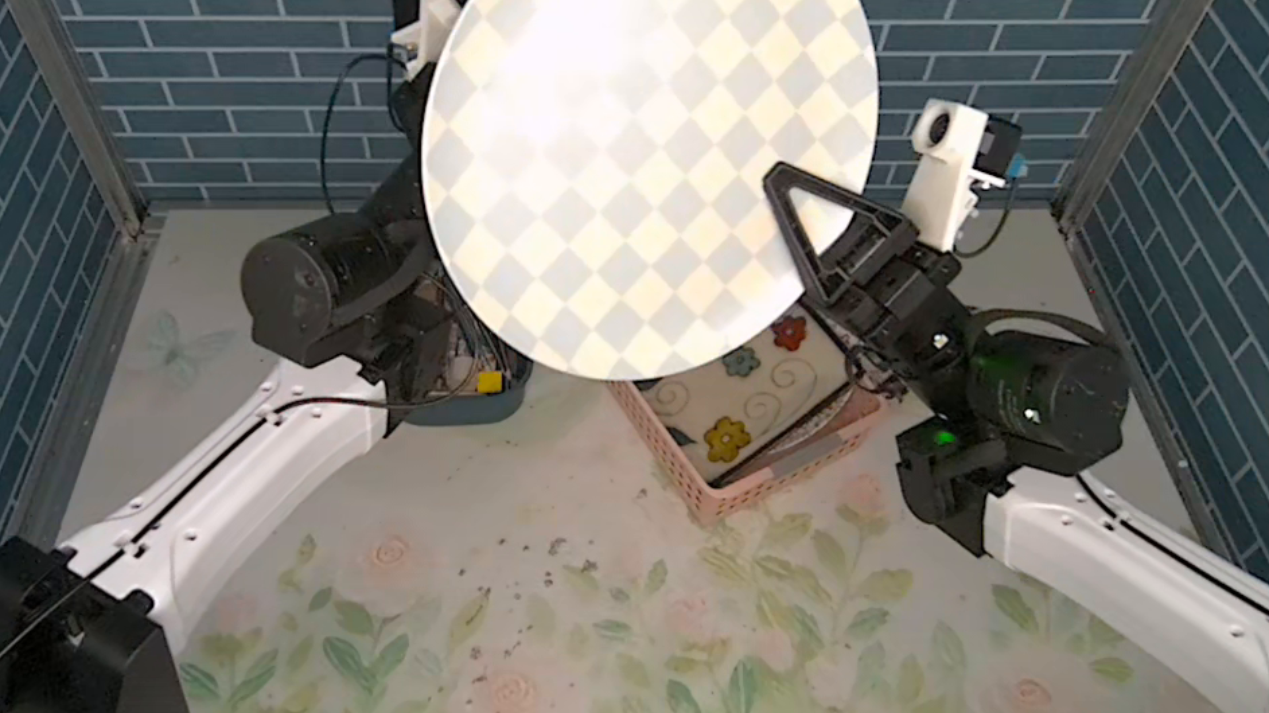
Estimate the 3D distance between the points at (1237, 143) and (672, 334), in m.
0.759
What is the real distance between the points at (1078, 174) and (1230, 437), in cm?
38.1
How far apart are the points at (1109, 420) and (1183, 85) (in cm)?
72.6
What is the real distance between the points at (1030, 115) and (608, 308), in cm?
85.8
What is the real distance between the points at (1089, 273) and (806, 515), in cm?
55.5
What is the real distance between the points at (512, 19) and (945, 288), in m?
0.271
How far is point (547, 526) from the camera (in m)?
0.959
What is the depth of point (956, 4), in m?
1.055
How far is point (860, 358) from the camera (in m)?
0.969
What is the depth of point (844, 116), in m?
0.537
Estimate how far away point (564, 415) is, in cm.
103.5
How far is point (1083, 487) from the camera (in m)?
0.555
